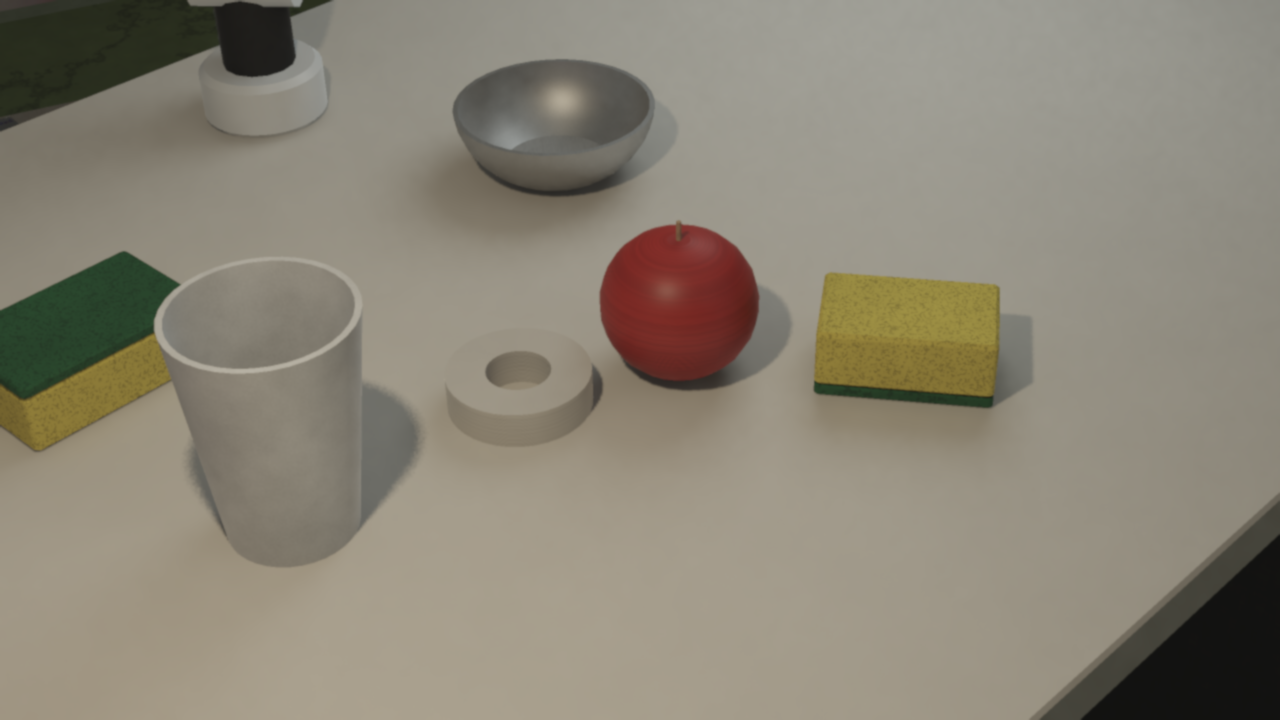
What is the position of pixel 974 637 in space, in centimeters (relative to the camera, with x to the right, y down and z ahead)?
(13.9, 11.5, 77.2)

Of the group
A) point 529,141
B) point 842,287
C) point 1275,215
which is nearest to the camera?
point 842,287

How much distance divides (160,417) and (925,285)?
0.38m

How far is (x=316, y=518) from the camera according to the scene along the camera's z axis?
0.80 m

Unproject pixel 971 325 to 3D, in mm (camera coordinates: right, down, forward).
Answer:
(159, -17, 890)

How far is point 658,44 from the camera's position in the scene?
121.9 centimetres

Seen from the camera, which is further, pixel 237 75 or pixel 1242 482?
pixel 237 75

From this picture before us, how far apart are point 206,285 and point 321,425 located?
0.276 feet

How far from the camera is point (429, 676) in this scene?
759 mm

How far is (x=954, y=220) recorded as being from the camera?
40.81 inches

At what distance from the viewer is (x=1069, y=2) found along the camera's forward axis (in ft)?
4.13

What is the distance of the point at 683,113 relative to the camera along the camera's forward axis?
3.748 ft

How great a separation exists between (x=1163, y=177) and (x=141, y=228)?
58.3 cm

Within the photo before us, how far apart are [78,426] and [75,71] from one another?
2365 millimetres

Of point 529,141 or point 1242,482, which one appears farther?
point 529,141

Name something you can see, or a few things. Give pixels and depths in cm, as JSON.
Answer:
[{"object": "cup", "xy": [275, 415], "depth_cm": 75.4}]

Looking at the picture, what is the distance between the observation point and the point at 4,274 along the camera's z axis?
39.72 inches

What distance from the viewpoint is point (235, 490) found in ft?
2.58
